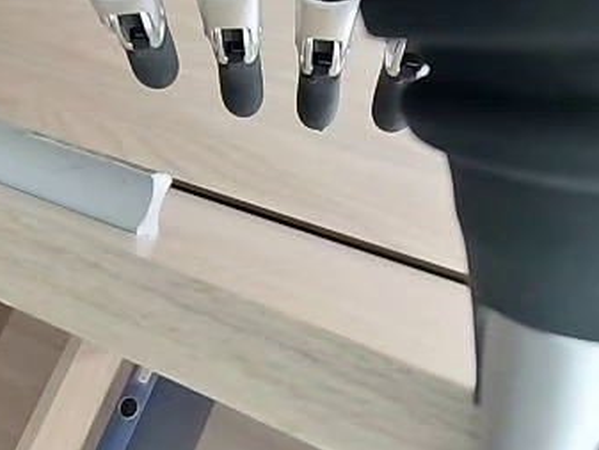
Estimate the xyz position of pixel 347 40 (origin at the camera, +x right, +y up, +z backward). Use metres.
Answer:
(0.013, 0.050, -0.154)

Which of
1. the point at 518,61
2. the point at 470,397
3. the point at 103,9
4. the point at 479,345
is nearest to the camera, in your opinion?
the point at 518,61

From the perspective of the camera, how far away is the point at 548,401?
0.068m

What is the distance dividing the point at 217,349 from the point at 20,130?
7.9 centimetres

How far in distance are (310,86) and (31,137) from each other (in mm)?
78

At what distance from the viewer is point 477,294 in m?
0.071

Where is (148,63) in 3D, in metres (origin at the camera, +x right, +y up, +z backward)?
(-0.046, 0.049, -0.169)

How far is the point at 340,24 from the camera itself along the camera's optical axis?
0.145 metres

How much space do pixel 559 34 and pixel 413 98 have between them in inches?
0.70

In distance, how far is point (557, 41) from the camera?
1.86 inches

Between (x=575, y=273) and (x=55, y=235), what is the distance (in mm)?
123

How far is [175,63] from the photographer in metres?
0.178

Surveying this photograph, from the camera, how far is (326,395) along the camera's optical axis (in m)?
0.119

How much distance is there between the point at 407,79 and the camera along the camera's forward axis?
153mm

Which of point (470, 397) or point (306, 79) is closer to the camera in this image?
point (470, 397)

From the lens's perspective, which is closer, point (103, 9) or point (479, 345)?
point (479, 345)

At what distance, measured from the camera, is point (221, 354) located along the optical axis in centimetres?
12.7

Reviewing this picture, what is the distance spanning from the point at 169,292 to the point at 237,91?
0.077m

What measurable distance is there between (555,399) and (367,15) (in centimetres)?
5.0

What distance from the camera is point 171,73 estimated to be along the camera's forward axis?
0.591 feet

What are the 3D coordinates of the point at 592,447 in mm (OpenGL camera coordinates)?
(37, -28, -69)

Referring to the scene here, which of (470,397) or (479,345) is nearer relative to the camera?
(479,345)

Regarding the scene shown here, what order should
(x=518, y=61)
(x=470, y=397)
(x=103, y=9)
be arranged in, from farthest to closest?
(x=103, y=9), (x=470, y=397), (x=518, y=61)
